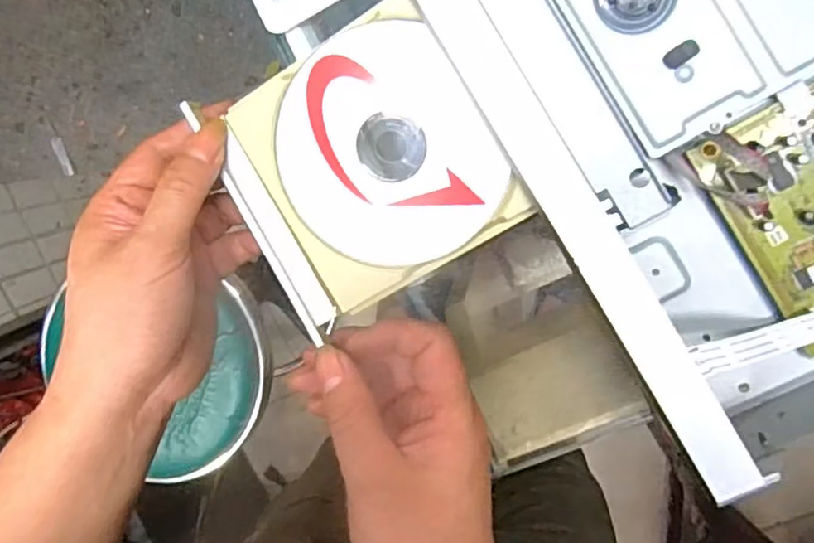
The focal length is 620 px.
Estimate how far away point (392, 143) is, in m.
0.300
